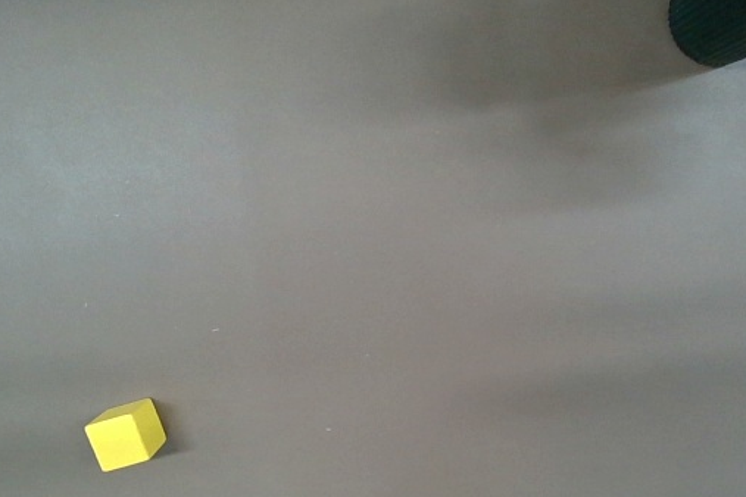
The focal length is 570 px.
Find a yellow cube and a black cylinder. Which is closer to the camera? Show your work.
Yellow cube: at (125, 437), depth ≈ 53.4 cm
Black cylinder: at (730, 12), depth ≈ 42.3 cm
Compare the depths: 42.3 < 53.4
Answer: black cylinder
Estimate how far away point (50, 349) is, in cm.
57.2
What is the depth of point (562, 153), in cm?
53.2
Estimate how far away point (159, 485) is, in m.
0.60
